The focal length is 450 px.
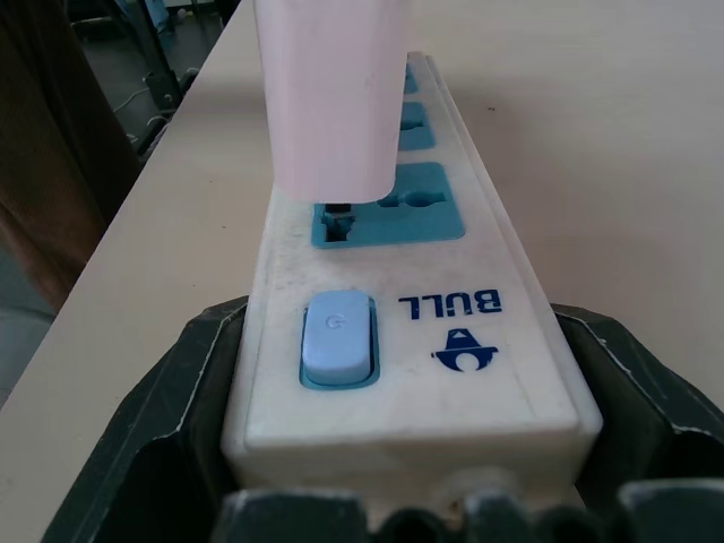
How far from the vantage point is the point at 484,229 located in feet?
0.294

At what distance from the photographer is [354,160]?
7.4 cm

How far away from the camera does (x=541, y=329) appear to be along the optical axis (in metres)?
0.071

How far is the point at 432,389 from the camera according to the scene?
66 mm

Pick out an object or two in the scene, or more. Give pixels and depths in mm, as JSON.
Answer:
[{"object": "blue switch", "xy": [336, 338], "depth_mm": 69}, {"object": "socket", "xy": [385, 208], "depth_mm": 95}, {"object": "charger", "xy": [329, 91], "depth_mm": 65}, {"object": "power strip", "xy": [451, 341], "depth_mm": 71}]

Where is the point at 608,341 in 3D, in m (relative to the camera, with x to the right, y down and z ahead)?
(0.040, 0.011, 0.070)

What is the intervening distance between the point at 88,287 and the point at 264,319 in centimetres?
9.6

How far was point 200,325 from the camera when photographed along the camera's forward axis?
0.076m

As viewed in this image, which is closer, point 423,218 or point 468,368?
point 468,368

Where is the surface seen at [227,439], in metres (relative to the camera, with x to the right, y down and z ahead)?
(-0.018, 0.024, 0.063)

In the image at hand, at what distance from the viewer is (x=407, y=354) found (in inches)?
2.75

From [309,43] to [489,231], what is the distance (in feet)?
0.162

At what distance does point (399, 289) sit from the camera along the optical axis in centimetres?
7.9

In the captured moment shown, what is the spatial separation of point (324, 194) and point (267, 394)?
0.035 metres

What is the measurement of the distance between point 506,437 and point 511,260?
34 mm

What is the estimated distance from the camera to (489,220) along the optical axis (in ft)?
0.303

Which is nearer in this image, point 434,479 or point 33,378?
point 434,479
